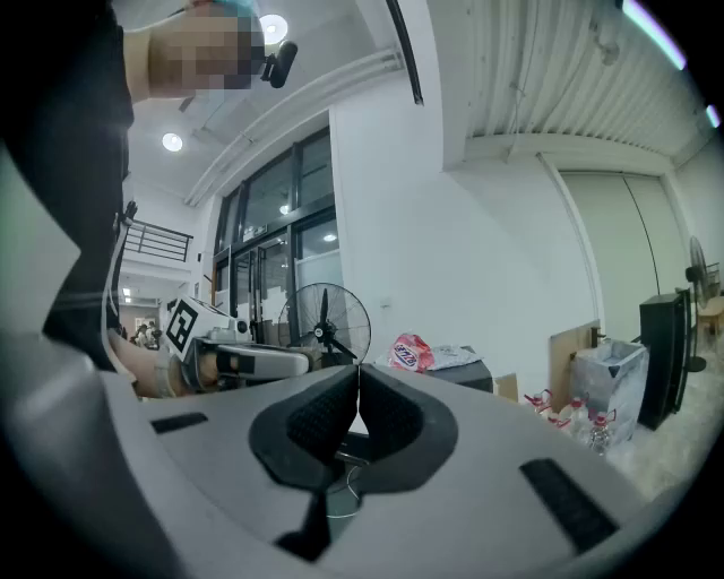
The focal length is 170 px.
Operator: Need depth of the spot at pixel (467, 235) from the camera. (in metres) Digits only.
Robot: 1.30
Operator: Need depth of the spot at pixel (311, 235) from the camera. (in metres) Digits only.
Robot: 2.41
Operator: Need depth of the spot at pixel (477, 152) from the camera. (in metres) Digits only.
Robot: 1.26
Operator: Need depth of the spot at pixel (334, 234) from the camera. (in metres) Digits only.
Robot: 2.25
Operator: Need depth of the spot at pixel (298, 224) from the camera. (in metres) Digits only.
Robot: 2.43
Operator: Need depth of the spot at pixel (244, 153) from the camera. (in metres) Digits only.
Robot: 2.85
